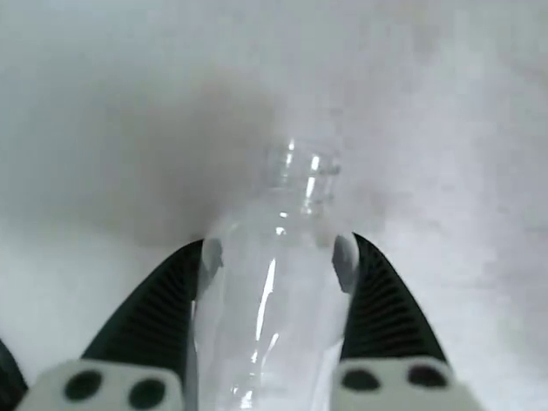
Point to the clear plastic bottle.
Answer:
[295,198]

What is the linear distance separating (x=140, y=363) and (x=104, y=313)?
2.70 inches

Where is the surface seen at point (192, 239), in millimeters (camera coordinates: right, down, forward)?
(-28, 12, 135)

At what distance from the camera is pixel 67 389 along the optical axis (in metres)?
0.07

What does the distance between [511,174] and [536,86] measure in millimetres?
26

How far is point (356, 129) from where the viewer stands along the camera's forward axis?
0.382ft

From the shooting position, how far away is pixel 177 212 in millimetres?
129

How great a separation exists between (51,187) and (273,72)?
7.9 cm

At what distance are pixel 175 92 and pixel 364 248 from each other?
0.245 ft

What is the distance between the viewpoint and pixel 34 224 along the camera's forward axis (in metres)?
0.13

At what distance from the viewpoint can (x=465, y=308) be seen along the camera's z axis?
0.13 meters

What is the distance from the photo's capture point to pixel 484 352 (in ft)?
0.46

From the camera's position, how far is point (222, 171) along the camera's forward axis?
0.408 ft

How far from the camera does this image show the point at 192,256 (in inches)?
4.81

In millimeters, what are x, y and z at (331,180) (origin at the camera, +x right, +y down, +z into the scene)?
(18, -8, 125)
